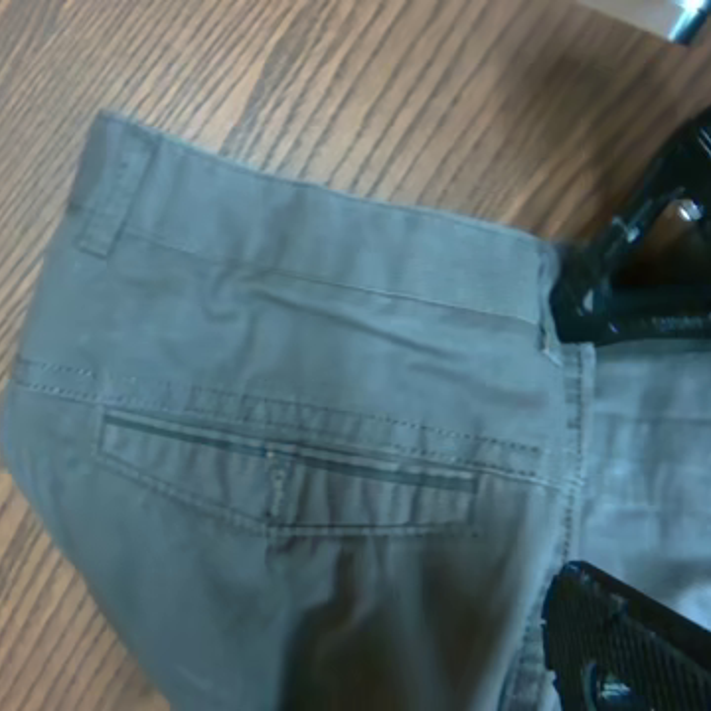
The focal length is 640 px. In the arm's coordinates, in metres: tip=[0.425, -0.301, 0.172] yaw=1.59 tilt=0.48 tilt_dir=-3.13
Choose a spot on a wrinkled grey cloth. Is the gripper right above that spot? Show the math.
Wrinkled grey cloth: pixel (324, 455)
Spot straight below the gripper: (262, 447)
Offset right in the image ≈ 0.026 m
Offset up in the image ≈ -0.002 m
Image right, in the arm's axes = (cos(yaw), sin(yaw)) = (cos(1.59), sin(1.59)) = (-0.019, 1.000)
Image up, in the arm's axes = (-sin(yaw), cos(yaw)) = (-1.000, -0.019)
Move = offset right × image right + offset up × image up = 0.026 × (-0.019, 1.000) + (-0.002) × (-1.000, -0.019) = (0.002, 0.026) m
Target = tip + move = (0.425, -0.301) + (0.002, 0.026) = (0.427, -0.275) m
Length of the move = √(0.002² + 0.026²) = 0.026 m
Lined up (within 0.02 m)? 0.026 ≥ 0.02, so no
